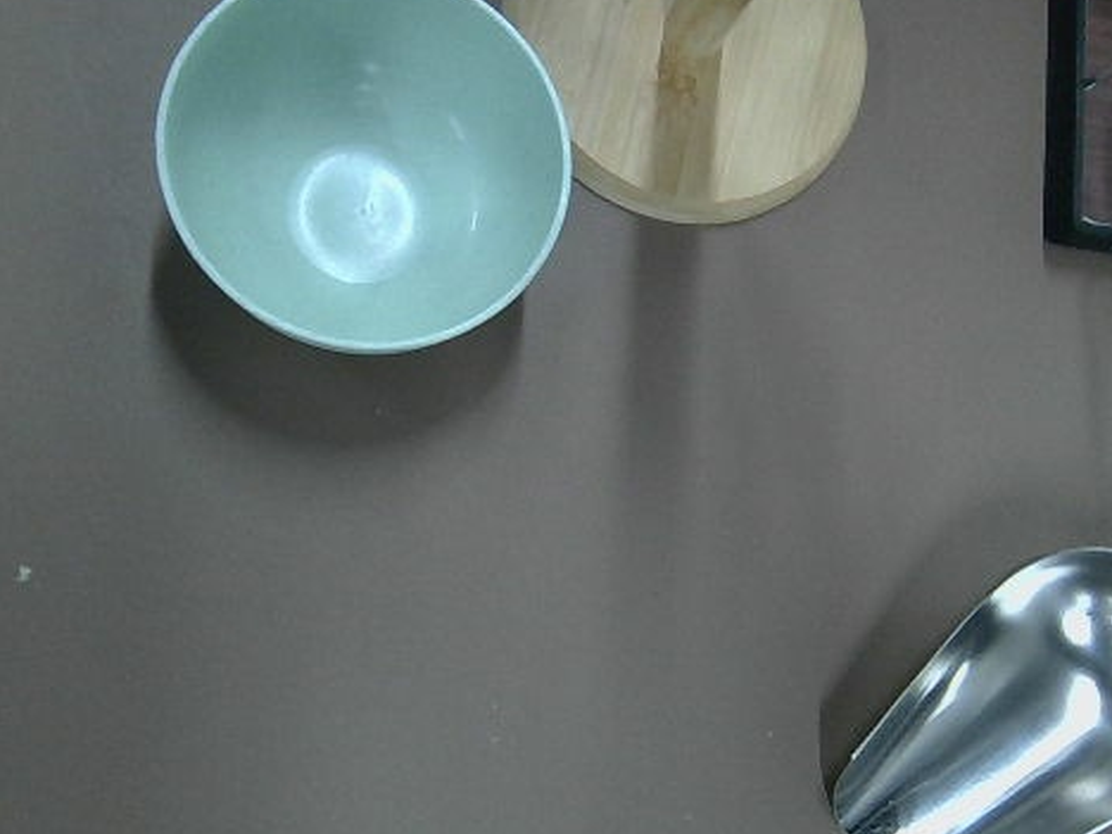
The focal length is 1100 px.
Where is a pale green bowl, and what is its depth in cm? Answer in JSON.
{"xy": [362, 146], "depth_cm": 40.4}
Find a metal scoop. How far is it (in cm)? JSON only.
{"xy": [1070, 699], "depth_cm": 41.5}
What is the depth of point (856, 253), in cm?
44.4
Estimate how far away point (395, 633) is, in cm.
39.5
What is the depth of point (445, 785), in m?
0.391
